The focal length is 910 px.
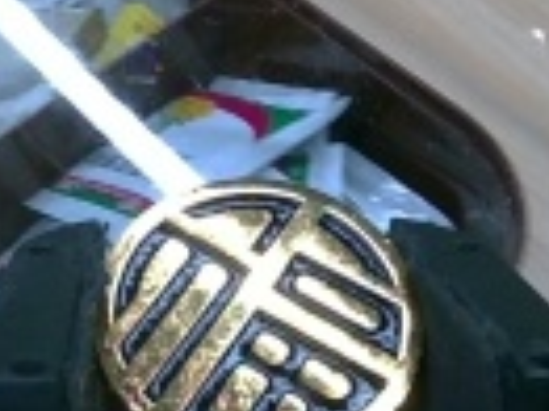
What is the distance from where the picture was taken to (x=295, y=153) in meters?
0.251

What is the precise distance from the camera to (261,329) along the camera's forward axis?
0.086 m

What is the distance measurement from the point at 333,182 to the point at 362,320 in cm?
16.5

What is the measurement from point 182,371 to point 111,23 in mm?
227

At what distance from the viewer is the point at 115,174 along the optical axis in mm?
260

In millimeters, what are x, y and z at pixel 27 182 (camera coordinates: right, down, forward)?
(-73, -7, 262)

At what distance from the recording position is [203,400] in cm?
8.3

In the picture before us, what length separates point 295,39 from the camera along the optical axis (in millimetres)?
272

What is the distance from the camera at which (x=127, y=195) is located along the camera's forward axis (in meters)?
0.248

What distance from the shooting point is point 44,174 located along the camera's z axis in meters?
0.265

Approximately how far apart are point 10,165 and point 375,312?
18.9 centimetres

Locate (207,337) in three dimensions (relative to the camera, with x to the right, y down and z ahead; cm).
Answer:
(-0.7, 1.3, 8.6)

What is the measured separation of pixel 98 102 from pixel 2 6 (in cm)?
4.3

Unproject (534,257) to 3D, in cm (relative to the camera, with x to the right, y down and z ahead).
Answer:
(8.0, 1.7, 29.8)

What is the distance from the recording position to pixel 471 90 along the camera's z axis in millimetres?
336

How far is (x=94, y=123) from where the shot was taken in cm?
27.1

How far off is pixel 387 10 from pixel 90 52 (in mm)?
126

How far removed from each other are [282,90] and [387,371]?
0.202m
